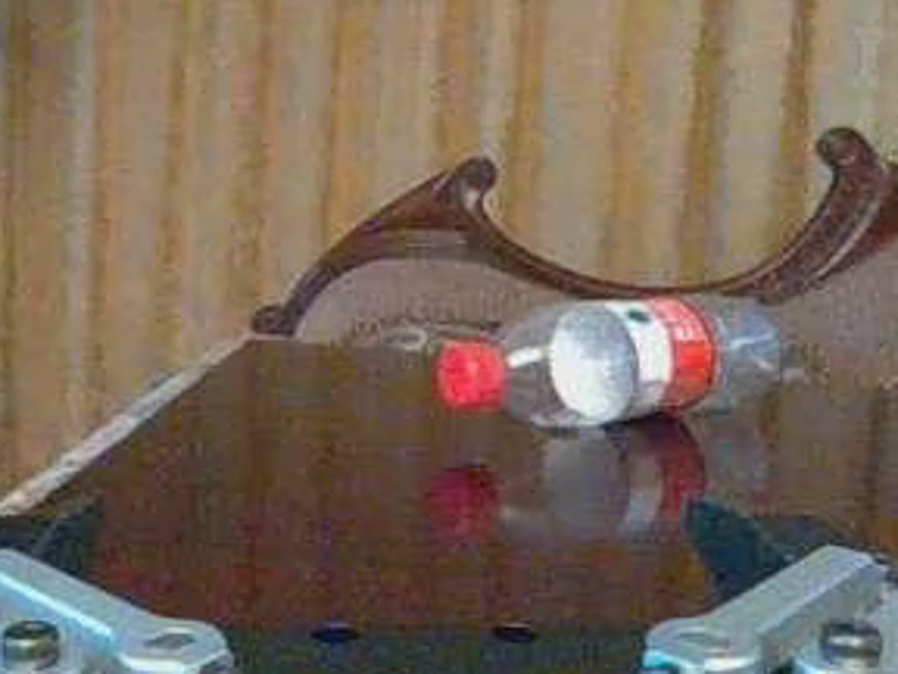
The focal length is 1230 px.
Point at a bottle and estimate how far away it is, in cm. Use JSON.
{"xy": [575, 360], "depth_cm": 62.8}
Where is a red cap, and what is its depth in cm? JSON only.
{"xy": [472, 372], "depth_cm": 58.3}
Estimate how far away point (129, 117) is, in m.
2.574
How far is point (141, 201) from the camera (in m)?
2.592
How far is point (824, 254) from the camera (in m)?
1.885
